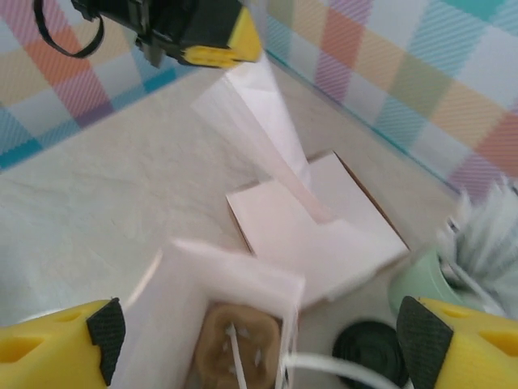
**Question:** Measuring the takeout coffee at 371,347's sideways offset from the gripper along the camera's right-to-left axis, is it positive or negative?
**Answer:** Negative

**Question:** If one arm comes in from the left edge of the photo and another from the right, which arm is nearer to the takeout coffee at 371,347, left or right?
**Answer:** Right

